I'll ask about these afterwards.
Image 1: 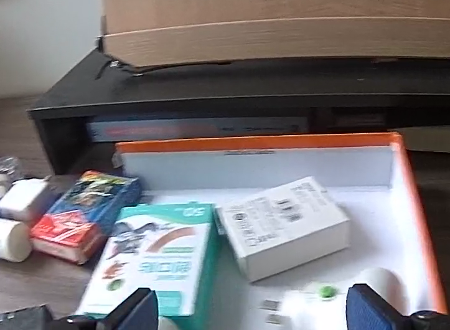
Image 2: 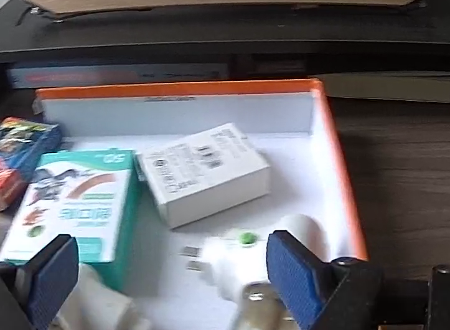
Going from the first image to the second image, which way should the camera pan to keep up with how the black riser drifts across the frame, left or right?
left
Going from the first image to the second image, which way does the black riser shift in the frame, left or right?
left
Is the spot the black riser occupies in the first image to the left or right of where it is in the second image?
right
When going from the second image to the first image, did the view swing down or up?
up
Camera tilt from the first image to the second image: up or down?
down
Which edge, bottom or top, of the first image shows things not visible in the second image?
top
